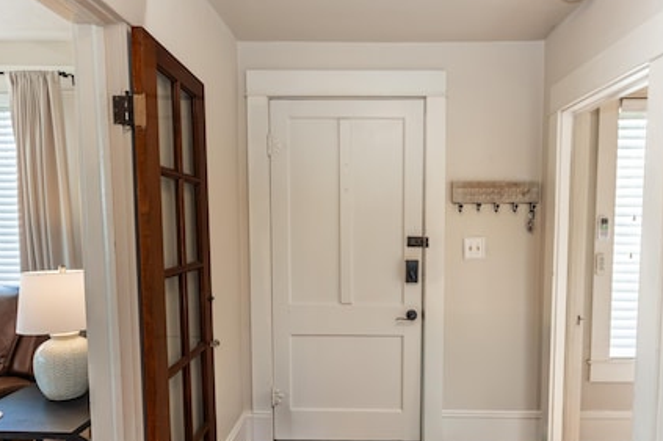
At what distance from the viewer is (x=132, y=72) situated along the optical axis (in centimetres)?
146

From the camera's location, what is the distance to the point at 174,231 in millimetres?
1742

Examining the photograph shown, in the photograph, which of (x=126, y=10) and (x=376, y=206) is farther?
(x=376, y=206)

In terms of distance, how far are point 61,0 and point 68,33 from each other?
6.03 ft

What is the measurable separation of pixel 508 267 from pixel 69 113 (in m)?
2.75

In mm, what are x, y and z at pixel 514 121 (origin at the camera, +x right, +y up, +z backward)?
(1066, 561, -2524)

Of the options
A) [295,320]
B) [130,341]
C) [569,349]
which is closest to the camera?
[130,341]

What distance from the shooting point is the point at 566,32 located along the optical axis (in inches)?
88.1

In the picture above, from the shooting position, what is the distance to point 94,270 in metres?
1.41

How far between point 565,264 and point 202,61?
81.1 inches

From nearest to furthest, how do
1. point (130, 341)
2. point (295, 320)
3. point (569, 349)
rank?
point (130, 341) < point (569, 349) < point (295, 320)

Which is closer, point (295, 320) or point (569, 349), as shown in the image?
point (569, 349)

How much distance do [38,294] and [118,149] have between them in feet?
3.07

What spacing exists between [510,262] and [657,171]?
1.15 metres

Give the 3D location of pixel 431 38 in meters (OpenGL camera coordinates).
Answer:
(0.57, 1.00, -2.52)

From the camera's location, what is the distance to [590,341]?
244cm

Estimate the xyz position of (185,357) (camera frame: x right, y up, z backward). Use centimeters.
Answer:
(-57, -54, -175)

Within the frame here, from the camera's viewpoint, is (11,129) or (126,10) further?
(11,129)

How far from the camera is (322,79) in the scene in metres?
2.59

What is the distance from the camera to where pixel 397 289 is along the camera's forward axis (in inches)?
101

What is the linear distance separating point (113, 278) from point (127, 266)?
0.05 m

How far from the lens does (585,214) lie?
2.29 m

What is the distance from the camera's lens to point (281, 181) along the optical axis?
8.63ft
